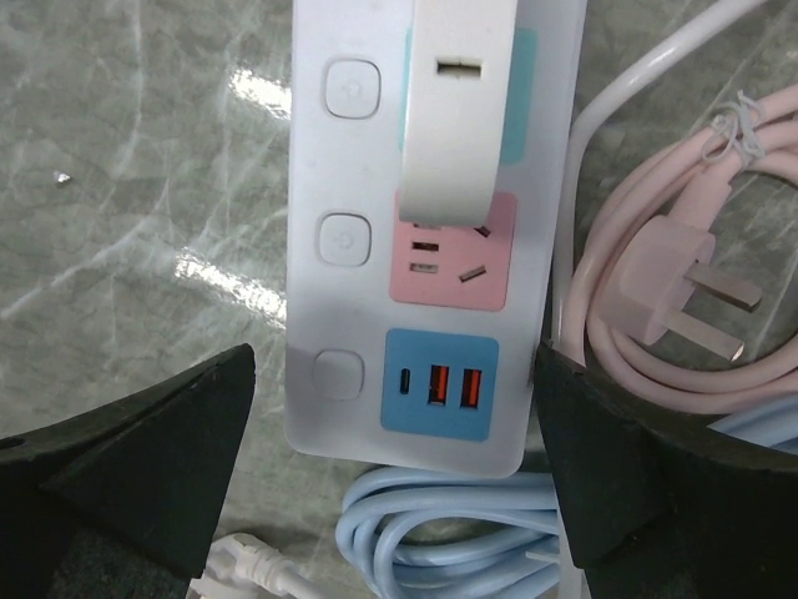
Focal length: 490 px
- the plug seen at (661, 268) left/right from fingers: 7.4 centimetres right.
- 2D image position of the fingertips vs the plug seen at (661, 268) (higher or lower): Lower.
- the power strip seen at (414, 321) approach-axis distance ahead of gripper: 0.6 centimetres.
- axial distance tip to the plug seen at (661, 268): 0.9 centimetres.
